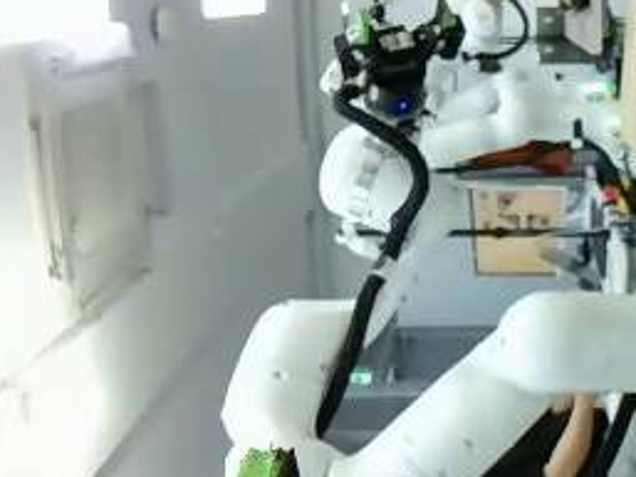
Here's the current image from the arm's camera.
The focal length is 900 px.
In this image, the depth of pixel (x=16, y=221) is roughly 2.7 meters.
Pixel (x=16, y=221) lies at a distance from pixel (x=63, y=238) of about 0.3 meters.
The distance from the camera to pixel (x=63, y=238) is 3.0 meters.
The distance separating pixel (x=35, y=159) and pixel (x=6, y=243) is roughly 0.3 meters.
The camera is separated from pixel (x=6, y=243) by 2.7 meters.
In this image, the depth of pixel (x=107, y=77) is roughly 3.3 meters.
Of pixel (x=280, y=364) and pixel (x=35, y=159), nearest the camera position is pixel (x=280, y=364).
